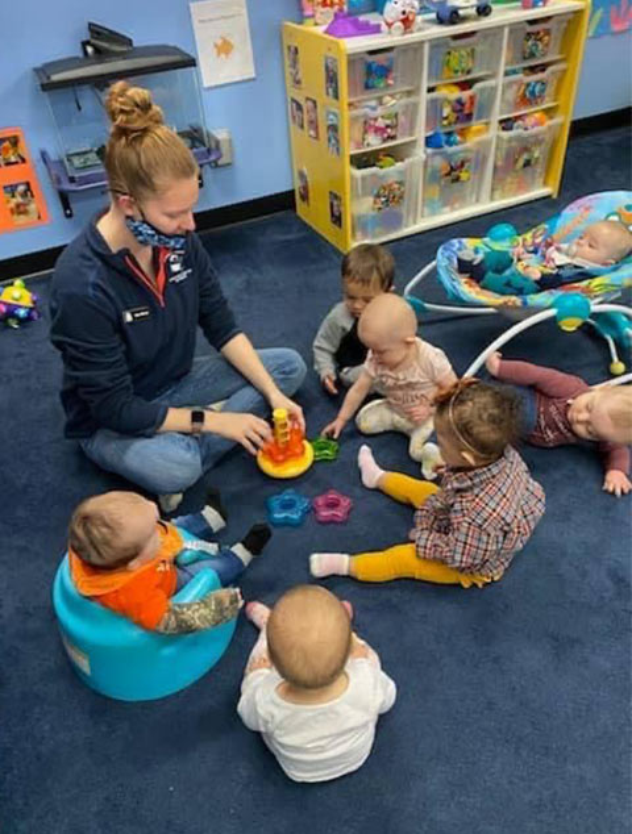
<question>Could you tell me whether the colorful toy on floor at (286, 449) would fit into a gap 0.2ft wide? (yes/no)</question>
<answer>no</answer>
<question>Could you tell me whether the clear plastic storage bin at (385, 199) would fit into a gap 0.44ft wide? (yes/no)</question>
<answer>no</answer>
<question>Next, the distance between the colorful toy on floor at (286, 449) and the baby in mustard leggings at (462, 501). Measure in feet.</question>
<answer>2ft</answer>
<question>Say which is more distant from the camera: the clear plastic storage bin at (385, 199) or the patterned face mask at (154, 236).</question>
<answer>the clear plastic storage bin</answer>
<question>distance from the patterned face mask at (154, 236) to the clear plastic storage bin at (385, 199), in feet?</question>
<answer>5ft</answer>
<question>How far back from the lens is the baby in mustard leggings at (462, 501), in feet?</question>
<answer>7ft</answer>
